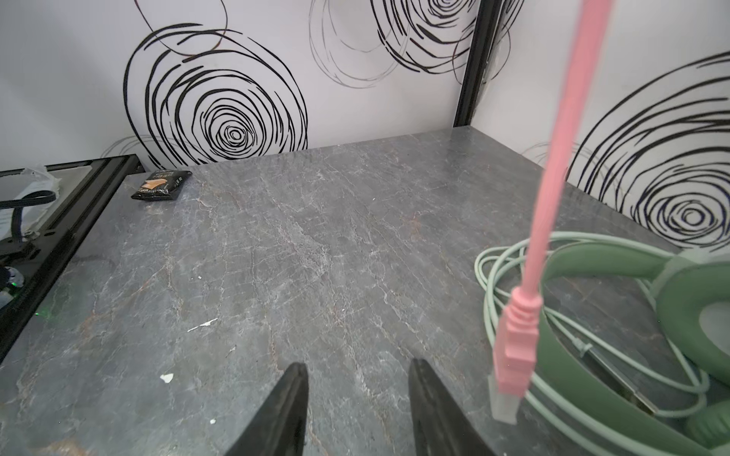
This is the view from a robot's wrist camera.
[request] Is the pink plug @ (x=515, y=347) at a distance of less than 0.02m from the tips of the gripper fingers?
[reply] No
